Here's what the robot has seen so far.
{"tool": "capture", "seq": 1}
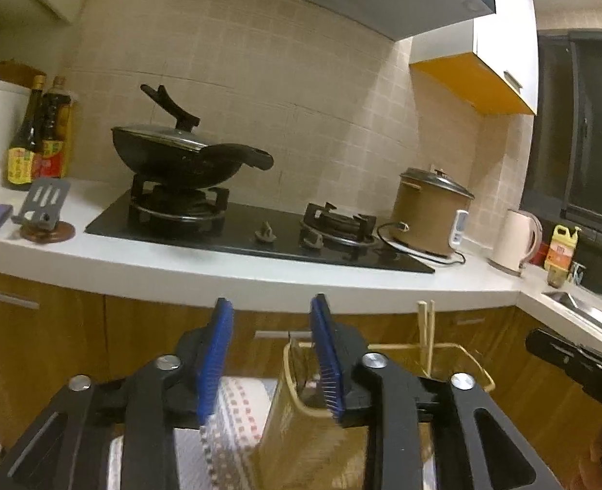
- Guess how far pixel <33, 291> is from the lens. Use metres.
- 0.288 m
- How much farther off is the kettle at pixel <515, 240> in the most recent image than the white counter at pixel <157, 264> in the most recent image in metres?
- 0.581 m
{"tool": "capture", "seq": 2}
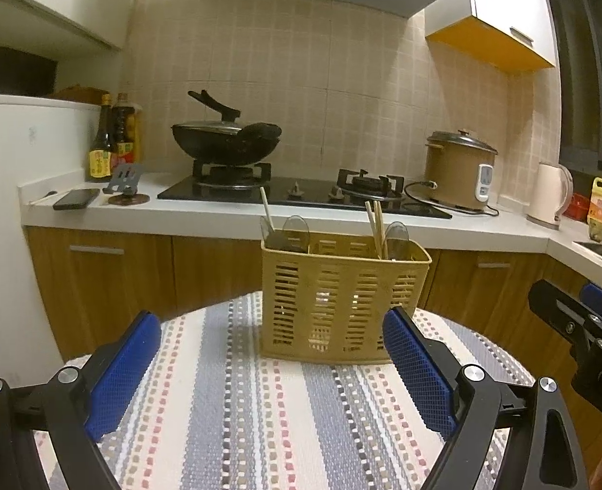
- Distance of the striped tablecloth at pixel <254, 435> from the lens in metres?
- 0.242 m
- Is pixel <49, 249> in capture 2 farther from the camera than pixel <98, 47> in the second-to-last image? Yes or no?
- no
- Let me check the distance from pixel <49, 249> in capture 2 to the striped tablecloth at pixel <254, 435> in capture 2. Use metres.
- 0.614 m
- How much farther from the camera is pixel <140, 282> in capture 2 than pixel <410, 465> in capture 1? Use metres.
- 0.521 m
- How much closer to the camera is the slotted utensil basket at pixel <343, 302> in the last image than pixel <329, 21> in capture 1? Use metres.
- 0.523 m
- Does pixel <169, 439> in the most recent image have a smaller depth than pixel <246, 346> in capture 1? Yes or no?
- yes
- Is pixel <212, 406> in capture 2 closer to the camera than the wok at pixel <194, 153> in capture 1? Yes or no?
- yes
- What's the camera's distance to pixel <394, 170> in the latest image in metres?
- 1.163 m
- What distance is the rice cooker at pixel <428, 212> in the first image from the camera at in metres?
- 0.851 m
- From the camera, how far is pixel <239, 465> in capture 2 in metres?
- 0.207 m
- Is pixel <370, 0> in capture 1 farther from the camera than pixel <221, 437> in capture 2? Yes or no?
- yes
